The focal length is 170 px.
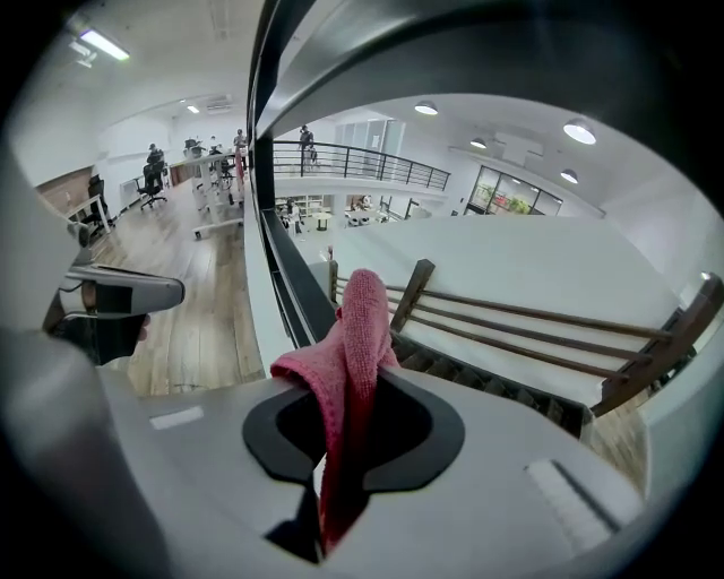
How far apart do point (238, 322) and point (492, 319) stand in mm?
1748

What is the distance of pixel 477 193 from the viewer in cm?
544.8

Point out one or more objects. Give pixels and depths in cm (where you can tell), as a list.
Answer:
- staircase [498,386]: 103.1 cm
- cloth [352,363]

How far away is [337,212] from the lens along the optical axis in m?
4.883

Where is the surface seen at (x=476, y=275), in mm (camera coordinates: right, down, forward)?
(962, -71, 1240)

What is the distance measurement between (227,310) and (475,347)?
189.4 cm

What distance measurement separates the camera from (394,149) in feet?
15.200

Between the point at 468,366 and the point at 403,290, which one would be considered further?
the point at 403,290

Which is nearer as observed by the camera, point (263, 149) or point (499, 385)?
point (263, 149)

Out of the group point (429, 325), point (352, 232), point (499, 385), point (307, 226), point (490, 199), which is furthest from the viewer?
point (307, 226)

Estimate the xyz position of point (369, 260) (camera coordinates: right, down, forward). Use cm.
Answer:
(14.4, -34.9, 252.5)

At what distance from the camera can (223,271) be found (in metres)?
1.008

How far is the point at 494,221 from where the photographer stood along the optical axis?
3.358ft

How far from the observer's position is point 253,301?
787 mm

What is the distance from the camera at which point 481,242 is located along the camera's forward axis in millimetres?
1154

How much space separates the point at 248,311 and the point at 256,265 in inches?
12.96

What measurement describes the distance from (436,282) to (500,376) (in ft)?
3.446

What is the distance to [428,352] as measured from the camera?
1693 mm
